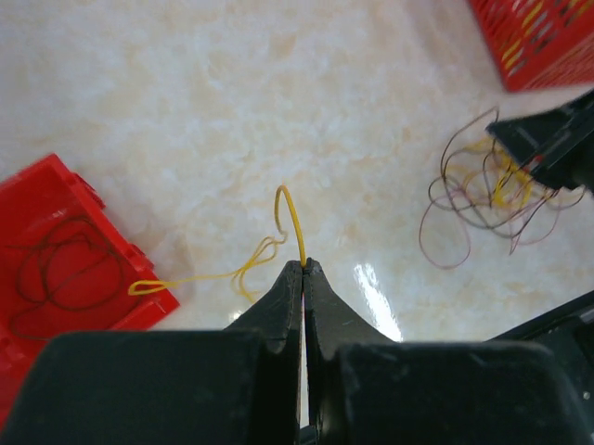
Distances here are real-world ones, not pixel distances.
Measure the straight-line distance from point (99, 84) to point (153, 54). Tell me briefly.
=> It comes to 78 mm.
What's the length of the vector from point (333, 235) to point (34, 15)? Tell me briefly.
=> My estimate is 466 mm.
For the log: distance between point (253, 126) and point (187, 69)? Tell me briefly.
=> About 117 mm, straight-line.
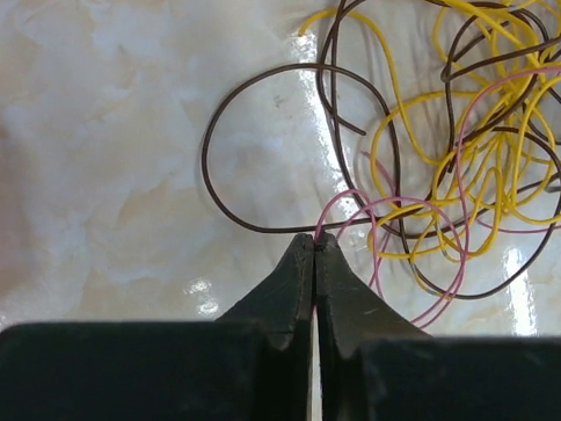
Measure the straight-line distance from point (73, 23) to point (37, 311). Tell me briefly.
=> It comes to 94 mm.
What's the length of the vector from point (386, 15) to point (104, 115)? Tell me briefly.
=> My estimate is 109 mm.
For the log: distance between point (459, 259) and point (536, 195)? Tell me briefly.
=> About 50 mm, straight-line.
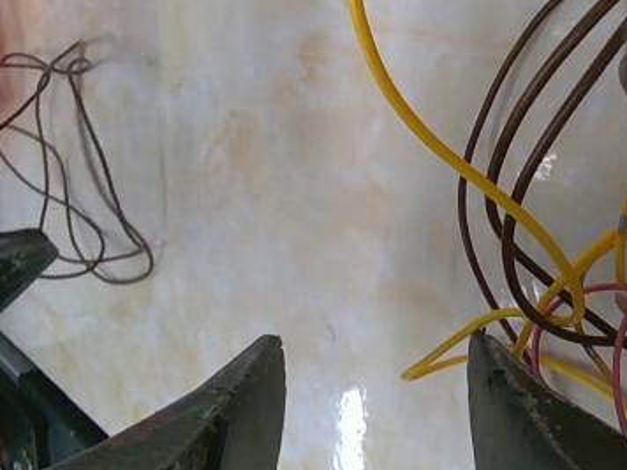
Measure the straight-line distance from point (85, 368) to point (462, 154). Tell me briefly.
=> It comes to 282 mm.
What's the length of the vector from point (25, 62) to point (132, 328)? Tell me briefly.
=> My estimate is 150 mm.
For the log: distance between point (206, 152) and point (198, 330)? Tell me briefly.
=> About 73 mm, straight-line.
